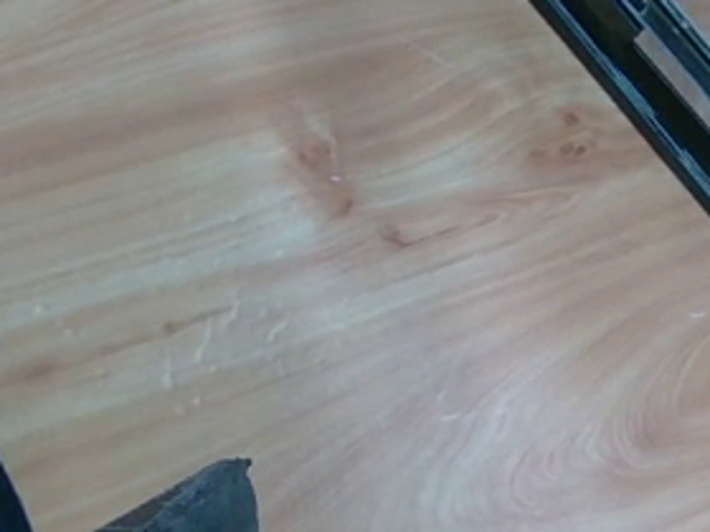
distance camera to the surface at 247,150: 355 millimeters
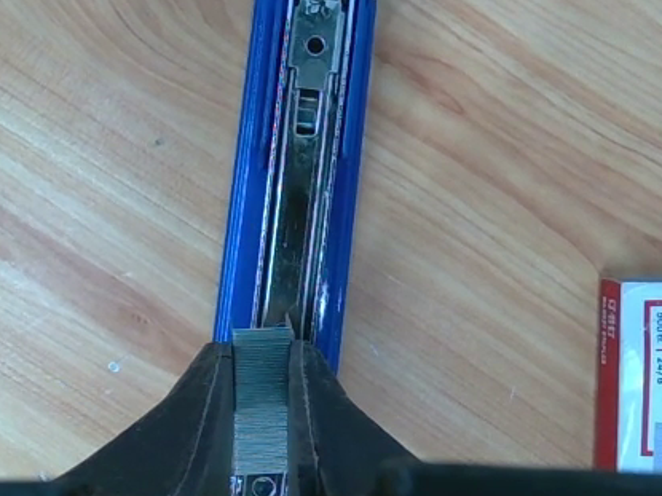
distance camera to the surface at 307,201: 156 millimeters
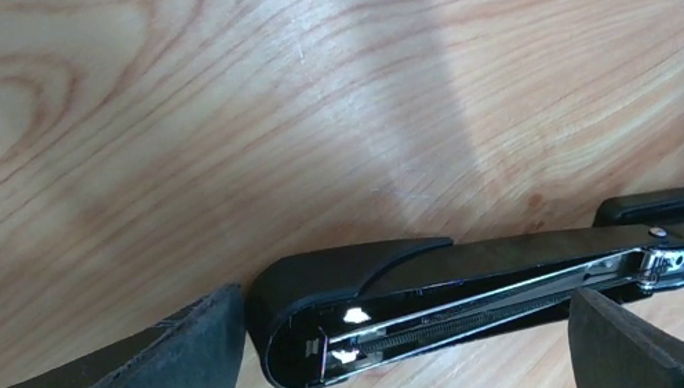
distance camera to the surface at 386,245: 168 millimeters
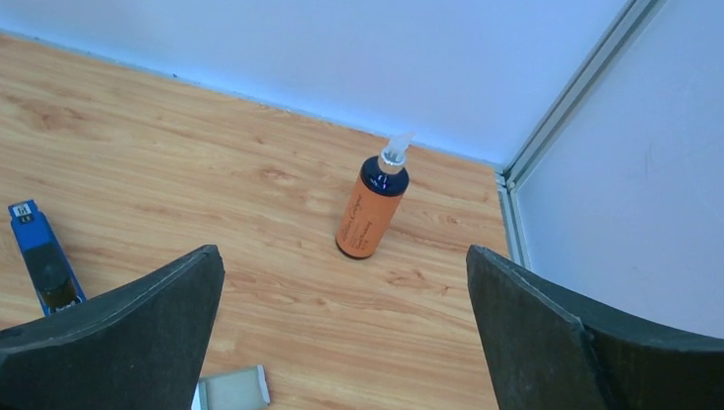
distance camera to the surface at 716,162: 416 millimeters
